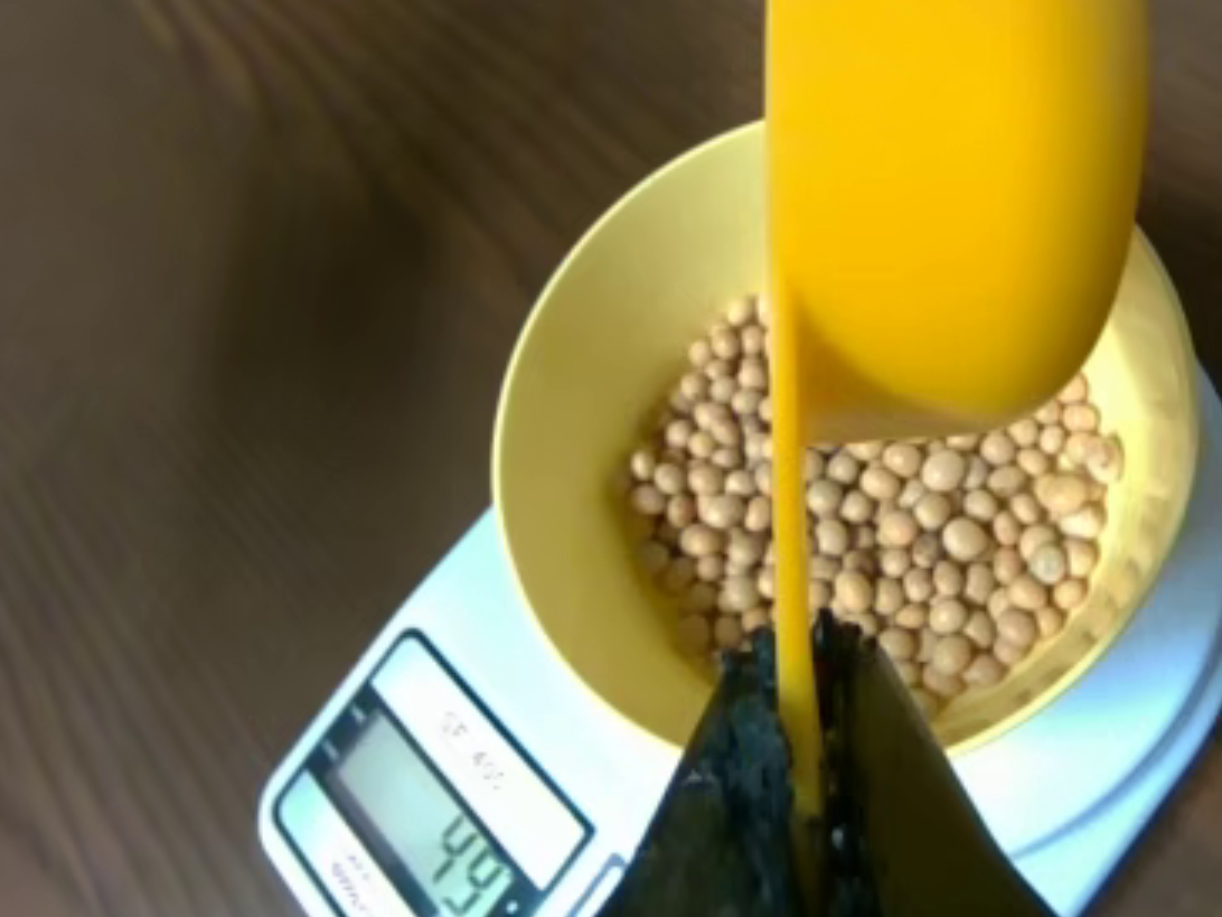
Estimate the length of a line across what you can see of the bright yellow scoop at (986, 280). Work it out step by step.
Actual span ≈ 3.1 cm
Edge pixels: (773, 280), (1116, 280)
Apparent span = 1116 - 773 = 343 px
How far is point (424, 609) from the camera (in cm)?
25.5
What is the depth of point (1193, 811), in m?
0.21
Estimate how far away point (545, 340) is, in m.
0.20
